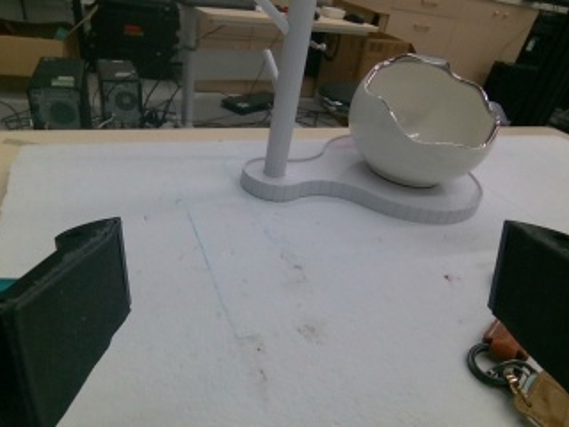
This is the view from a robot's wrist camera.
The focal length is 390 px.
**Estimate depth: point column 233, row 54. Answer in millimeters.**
2298 millimeters.

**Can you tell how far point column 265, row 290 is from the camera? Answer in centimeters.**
25.1 centimeters.

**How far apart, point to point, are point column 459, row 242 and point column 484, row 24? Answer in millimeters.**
2664 millimeters.

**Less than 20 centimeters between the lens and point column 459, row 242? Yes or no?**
No.

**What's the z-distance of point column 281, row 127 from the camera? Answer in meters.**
0.328 meters.

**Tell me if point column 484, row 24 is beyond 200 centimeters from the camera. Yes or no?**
Yes.

